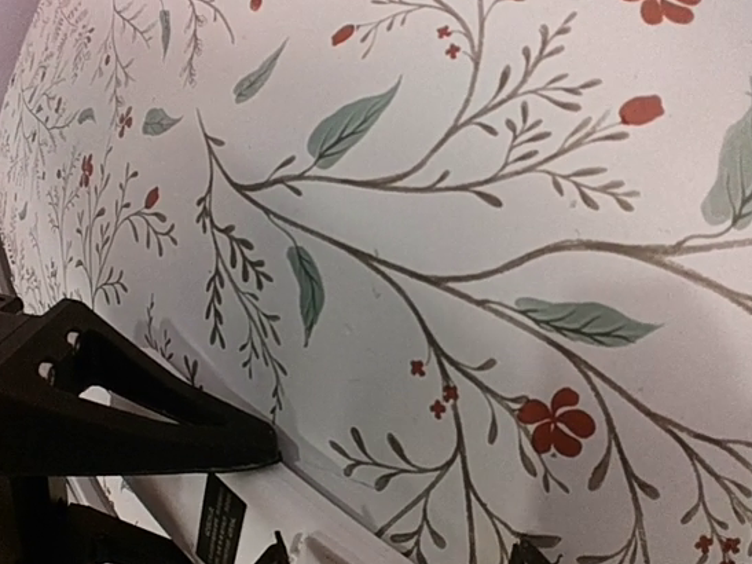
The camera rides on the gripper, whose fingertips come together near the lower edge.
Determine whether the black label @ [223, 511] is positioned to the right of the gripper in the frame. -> No
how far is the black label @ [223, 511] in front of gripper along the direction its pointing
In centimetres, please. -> 2.5
